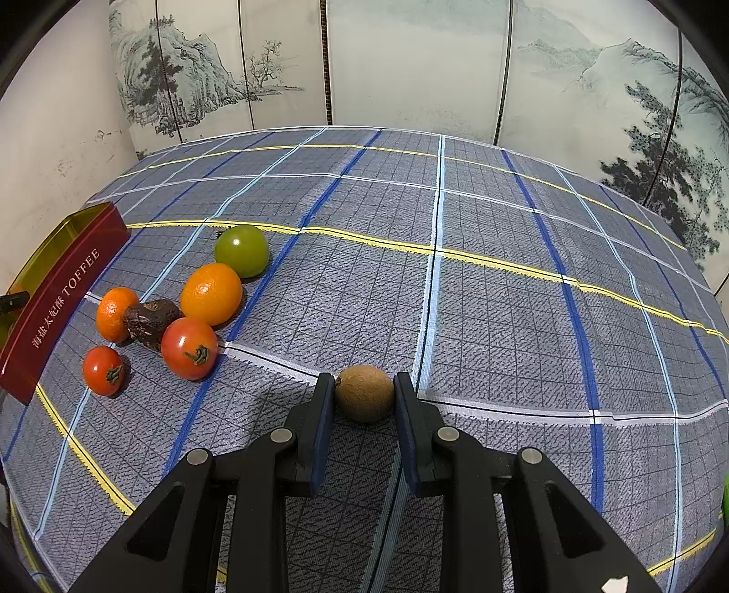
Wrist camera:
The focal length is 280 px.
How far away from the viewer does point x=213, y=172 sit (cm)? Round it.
32
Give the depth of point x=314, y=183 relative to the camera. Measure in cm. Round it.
27
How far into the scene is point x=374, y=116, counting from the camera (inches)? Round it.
27
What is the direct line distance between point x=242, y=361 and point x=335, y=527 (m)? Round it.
0.09
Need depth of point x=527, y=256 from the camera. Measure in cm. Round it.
19
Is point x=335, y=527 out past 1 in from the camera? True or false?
True
